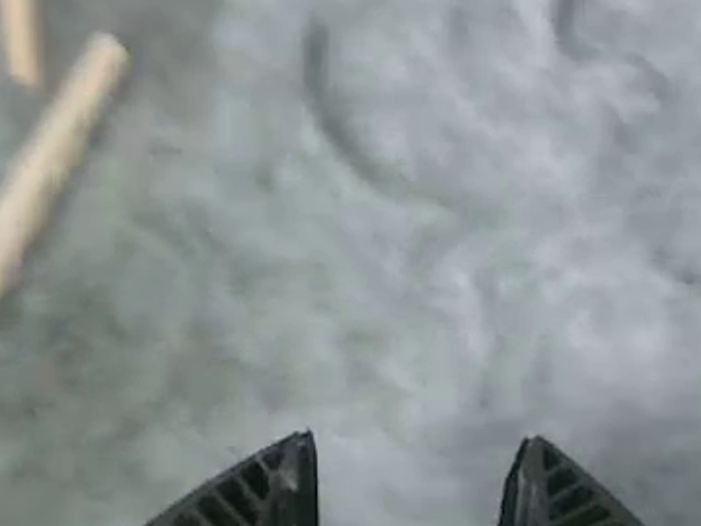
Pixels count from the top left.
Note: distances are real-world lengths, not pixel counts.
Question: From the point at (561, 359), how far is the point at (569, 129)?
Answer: 4.1 centimeters

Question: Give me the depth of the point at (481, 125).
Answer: 16.1 centimeters

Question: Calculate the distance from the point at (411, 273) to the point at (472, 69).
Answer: 3.9 centimeters

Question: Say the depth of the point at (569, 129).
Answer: 15.7 centimeters

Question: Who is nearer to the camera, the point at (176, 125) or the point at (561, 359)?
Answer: the point at (561, 359)

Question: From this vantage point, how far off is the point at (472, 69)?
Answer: 16.3 centimeters

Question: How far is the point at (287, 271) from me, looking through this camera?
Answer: 16.5 centimeters

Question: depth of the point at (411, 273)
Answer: 15.9 centimeters

